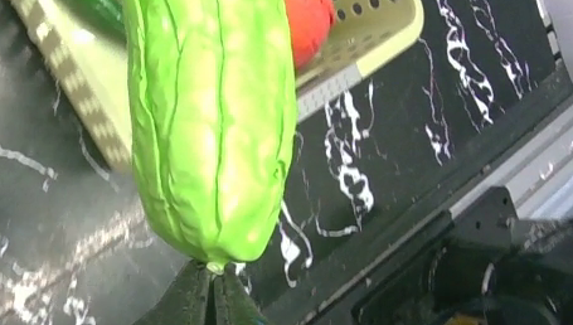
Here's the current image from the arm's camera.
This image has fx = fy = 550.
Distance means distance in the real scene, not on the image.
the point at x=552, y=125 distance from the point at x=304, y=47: 13.9 in.
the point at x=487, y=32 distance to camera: 20.5 in.
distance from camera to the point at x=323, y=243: 16.5 in.
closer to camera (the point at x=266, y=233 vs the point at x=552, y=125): The point at x=266, y=233.
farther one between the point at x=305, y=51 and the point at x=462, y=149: The point at x=462, y=149.
